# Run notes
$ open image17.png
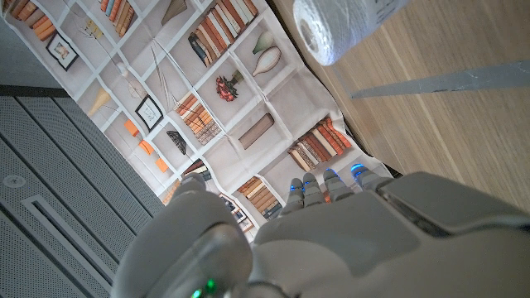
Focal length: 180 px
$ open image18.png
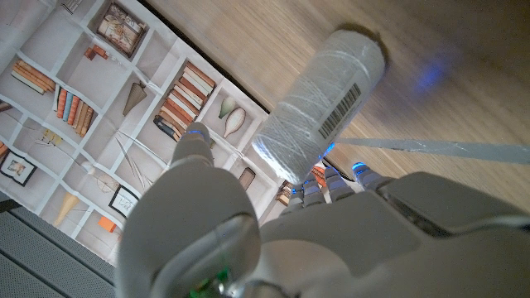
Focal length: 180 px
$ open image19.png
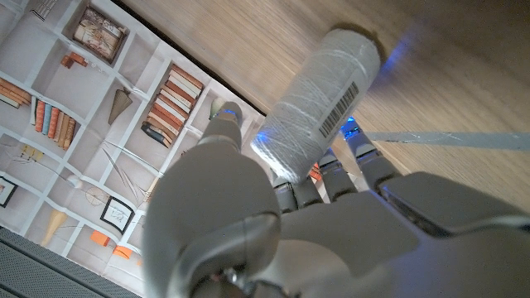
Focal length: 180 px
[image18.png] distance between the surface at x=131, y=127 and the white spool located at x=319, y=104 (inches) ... 31.2
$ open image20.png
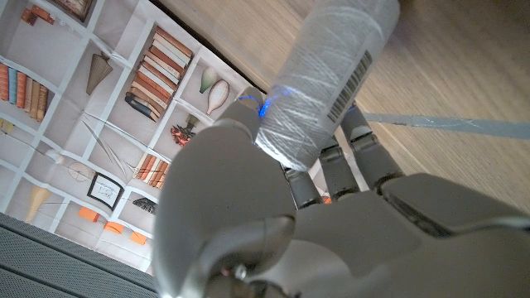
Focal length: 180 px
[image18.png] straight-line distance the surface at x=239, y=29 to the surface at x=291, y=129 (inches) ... 8.6
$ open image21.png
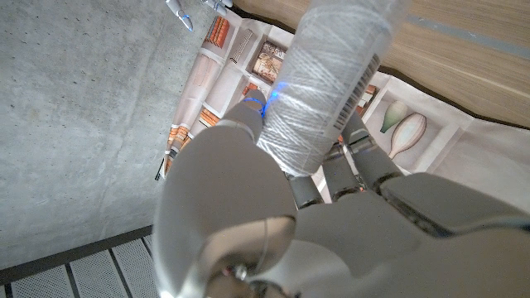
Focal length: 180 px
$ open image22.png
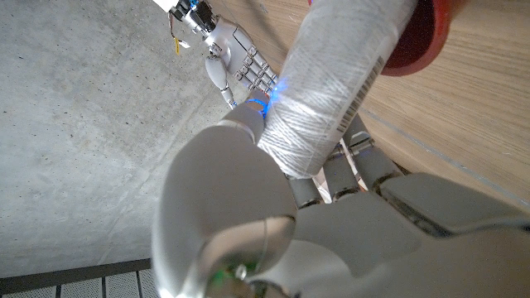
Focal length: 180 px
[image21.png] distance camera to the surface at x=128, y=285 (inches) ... 43.6
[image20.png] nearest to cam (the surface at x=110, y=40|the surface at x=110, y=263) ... surface at x=110, y=40
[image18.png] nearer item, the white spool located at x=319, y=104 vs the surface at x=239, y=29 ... white spool located at x=319, y=104
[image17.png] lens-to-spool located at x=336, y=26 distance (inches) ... 4.6
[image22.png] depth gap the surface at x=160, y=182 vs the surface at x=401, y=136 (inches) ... 28.0
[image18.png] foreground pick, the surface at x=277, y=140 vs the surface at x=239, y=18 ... surface at x=277, y=140
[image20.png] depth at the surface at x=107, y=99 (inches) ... 23.9
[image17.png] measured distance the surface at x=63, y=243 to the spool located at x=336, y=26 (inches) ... 61.7
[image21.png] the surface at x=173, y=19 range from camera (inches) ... 32.9
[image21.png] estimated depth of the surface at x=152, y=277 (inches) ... 47.8
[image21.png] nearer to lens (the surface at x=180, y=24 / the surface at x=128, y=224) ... surface at x=180, y=24
